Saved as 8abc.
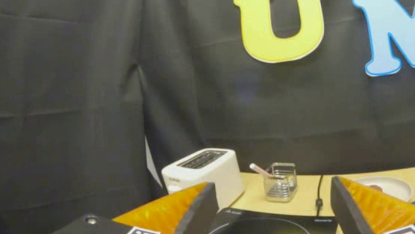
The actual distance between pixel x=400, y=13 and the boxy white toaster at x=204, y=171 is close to 81 cm.
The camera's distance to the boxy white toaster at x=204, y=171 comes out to 62 cm.
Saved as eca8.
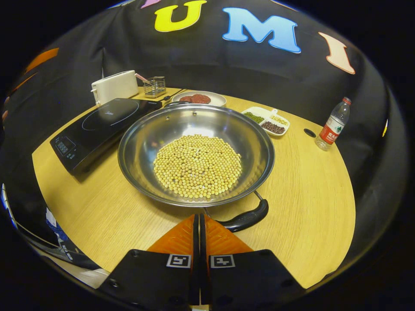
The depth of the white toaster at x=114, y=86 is 43 cm.
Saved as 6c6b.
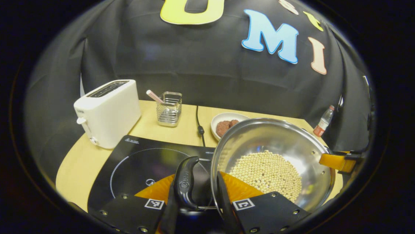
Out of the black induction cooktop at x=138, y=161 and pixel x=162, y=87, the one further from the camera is pixel x=162, y=87.
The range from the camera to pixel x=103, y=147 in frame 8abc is 98 cm.
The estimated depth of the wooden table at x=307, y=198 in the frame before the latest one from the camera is 22 cm.
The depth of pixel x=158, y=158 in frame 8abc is 116 cm.
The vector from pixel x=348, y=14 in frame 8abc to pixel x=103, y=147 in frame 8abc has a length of 112 cm.
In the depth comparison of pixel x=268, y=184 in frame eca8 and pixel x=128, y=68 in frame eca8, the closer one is pixel x=268, y=184 in frame eca8.
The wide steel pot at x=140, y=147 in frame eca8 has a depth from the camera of 25 cm.
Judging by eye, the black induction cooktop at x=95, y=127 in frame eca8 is 27 cm from the camera.
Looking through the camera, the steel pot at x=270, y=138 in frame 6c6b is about 25 cm away.
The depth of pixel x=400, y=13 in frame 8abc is 50 cm.
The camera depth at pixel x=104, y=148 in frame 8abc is 98 cm.
